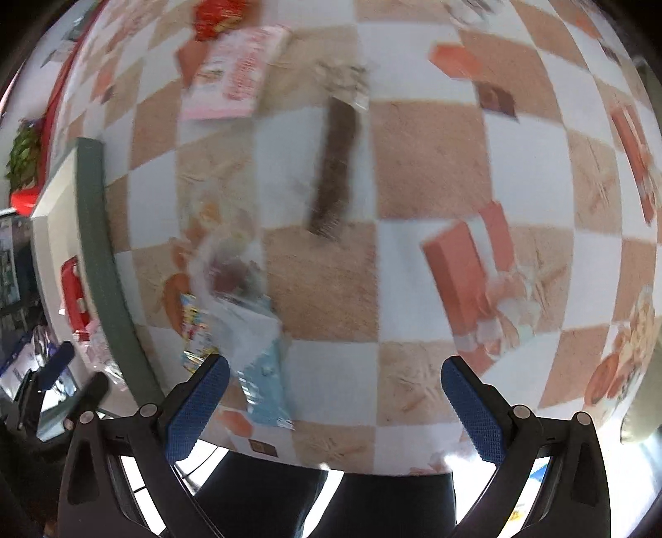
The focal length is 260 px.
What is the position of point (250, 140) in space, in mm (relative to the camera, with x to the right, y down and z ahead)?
(-47, -80, 122)

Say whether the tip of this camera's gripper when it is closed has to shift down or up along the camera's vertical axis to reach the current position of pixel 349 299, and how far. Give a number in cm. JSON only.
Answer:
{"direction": "up", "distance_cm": 2.7}

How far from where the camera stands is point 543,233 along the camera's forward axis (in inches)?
4.15

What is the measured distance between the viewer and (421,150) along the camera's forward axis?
10.9cm

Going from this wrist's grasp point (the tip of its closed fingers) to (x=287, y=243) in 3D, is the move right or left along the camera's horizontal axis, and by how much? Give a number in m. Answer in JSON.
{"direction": "left", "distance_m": 0.026}

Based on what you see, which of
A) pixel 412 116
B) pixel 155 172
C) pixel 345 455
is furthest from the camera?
pixel 345 455

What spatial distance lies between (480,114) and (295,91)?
0.100m

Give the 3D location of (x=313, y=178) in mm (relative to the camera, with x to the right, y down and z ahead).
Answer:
(-10, -54, 123)

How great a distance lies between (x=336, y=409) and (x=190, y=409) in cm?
12.0

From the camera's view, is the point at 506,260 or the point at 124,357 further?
the point at 124,357

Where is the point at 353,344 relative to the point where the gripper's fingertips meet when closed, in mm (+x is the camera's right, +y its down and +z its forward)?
(11, 0, 20)

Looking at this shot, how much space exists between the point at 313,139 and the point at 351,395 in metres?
0.159

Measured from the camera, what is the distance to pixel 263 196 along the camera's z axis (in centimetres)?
13.1

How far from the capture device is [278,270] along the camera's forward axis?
0.142 metres

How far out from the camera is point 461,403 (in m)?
0.084

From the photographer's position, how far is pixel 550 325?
119 mm

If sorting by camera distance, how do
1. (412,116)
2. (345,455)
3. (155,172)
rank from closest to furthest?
(412,116), (155,172), (345,455)

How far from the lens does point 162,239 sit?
0.151m

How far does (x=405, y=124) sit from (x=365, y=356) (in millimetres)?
132

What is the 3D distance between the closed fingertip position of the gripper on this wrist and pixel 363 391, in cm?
5.1

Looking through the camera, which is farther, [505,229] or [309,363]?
[309,363]

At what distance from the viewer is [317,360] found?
15.8 cm

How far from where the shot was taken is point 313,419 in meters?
0.176

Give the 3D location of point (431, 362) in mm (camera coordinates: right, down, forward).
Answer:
(60, 48, 144)

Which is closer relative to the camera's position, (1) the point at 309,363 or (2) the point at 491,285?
(2) the point at 491,285

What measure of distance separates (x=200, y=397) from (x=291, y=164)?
0.385 ft

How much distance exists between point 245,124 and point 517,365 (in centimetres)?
22.5
